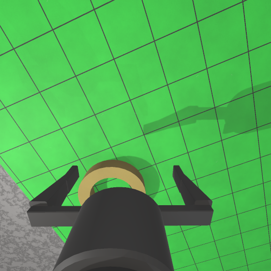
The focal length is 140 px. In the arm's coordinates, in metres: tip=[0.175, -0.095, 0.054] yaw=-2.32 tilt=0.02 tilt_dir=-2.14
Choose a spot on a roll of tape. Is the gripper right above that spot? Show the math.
Roll of tape: at (108, 172)
Going straight down, the gripper lands at: (127, 145)
Error right in the image ≈ -0.032 m
Error up in the image ≈ -0.035 m
Image right, in the arm's axes = (cos(yaw), sin(yaw)) = (cos(-2.32), sin(-2.32)) = (-0.681, -0.732)
Image up, in the arm's axes = (-sin(yaw), cos(yaw)) = (0.732, -0.681)
Move = error right × image right + error up × image up = -0.032 × (-0.681, -0.732) + (-0.035) × (0.732, -0.681) = (-0.004, 0.047) m
Target = tip + move = (0.175, -0.095) + (-0.004, 0.047) = (0.171, -0.048) m
Distance to move = √((-0.004)² + 0.047²) = 0.047 m
Lined up (within 0.02 m)? 0.047 ≥ 0.02, so no
